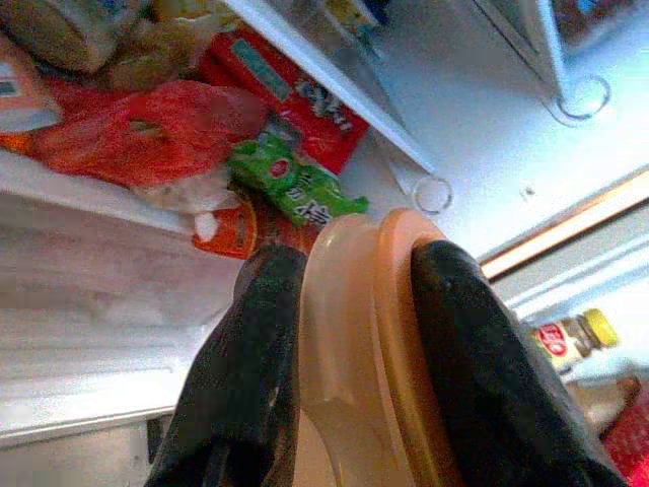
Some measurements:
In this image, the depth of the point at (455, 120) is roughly 47.3 centimetres.
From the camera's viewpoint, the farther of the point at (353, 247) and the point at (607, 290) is the point at (607, 290).
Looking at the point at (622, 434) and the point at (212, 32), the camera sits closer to the point at (622, 434).
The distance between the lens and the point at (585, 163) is 40.4 centimetres.
